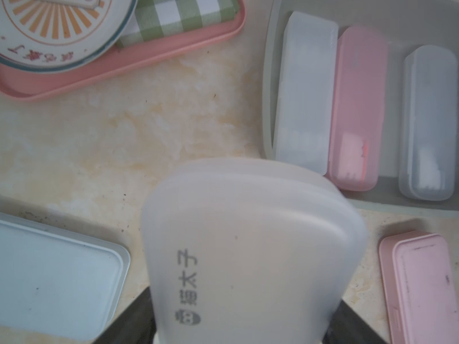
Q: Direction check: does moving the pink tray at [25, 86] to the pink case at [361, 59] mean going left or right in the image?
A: right
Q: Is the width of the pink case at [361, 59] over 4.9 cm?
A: Yes
